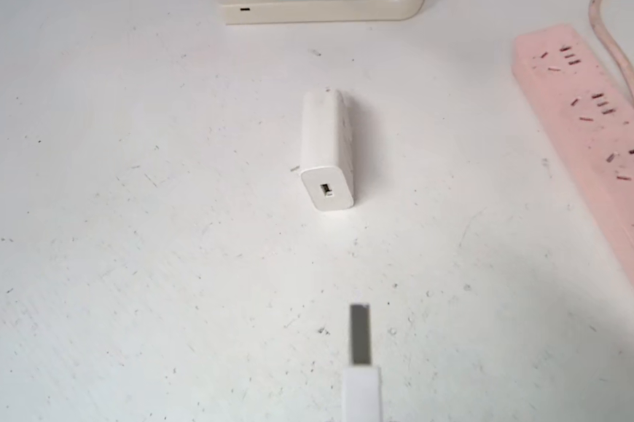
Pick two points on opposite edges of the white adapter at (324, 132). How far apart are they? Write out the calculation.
Actual size ~ 7.5 cm
Opposite edges: (323, 89), (327, 210)
Apparent size = sqrt((327 - 323)**2 + (210 - 89)**2) = 121 px
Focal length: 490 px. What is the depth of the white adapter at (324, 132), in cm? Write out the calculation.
Depth = focal length * actual size / apparent size = 490 * 7.5 / 121 = 30.4 cm
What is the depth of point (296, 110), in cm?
37.0
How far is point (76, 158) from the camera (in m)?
0.375
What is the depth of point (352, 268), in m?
0.296
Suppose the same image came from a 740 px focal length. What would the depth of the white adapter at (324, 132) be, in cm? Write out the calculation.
Depth = focal length * actual size / apparent size = 740 * 7.5 / 121 = 45.9 cm
